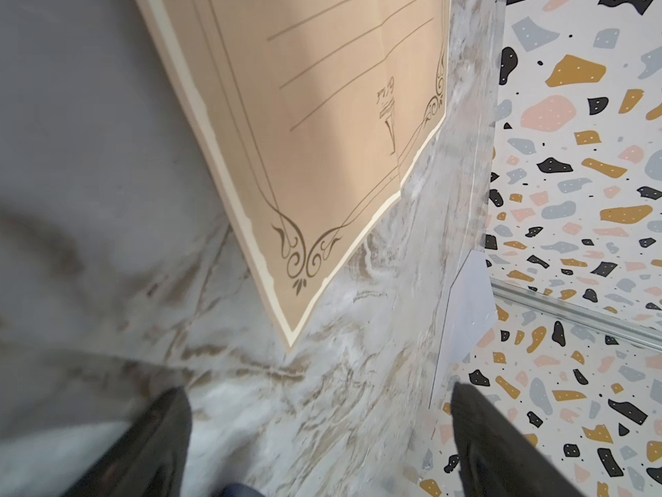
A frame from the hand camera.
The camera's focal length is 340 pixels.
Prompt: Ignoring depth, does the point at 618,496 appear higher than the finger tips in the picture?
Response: no

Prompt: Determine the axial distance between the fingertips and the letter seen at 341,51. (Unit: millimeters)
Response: 74 millimeters

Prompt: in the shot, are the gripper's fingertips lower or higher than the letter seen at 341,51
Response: lower

